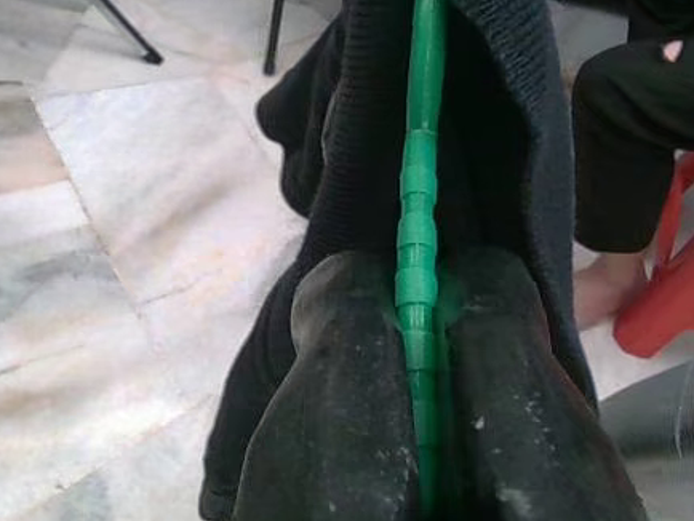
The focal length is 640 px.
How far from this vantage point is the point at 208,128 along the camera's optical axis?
3.789 ft

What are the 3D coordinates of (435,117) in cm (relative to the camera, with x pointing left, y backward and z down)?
(-1.2, -8.7, -1.9)

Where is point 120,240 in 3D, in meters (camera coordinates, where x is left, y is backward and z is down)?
(0.352, -1.008, -0.030)

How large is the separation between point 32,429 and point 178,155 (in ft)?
1.638

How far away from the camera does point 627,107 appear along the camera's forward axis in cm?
66.6

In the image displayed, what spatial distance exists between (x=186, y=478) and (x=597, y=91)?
66.9 centimetres

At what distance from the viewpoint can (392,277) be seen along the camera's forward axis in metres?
0.084

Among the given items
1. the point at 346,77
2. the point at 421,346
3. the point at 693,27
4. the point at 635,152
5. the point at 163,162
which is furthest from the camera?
the point at 163,162

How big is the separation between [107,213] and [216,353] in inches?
12.16

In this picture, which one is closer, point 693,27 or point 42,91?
point 693,27

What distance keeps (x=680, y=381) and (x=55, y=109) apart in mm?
1123

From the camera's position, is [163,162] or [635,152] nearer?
[635,152]

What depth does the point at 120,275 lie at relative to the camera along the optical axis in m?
0.973

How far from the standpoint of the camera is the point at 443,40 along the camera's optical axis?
0.087 meters

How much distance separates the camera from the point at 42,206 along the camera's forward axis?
1.031 m

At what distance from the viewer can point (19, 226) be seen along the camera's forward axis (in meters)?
1.006

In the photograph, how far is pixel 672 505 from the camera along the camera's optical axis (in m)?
0.356
